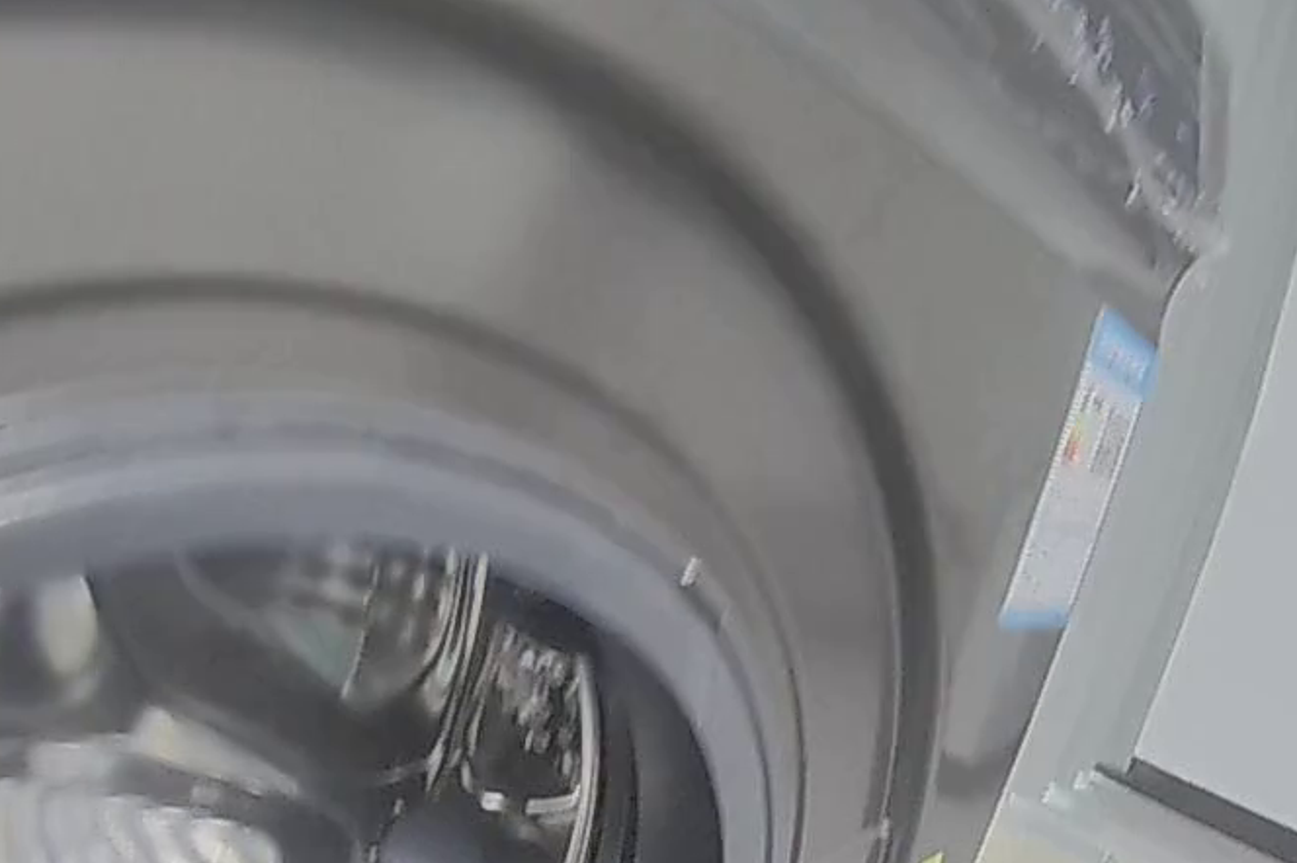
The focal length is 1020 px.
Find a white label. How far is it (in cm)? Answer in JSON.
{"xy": [1116, 375], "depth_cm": 35.3}
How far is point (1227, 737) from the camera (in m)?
2.297
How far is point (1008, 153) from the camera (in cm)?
25.4
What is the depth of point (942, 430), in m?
0.282
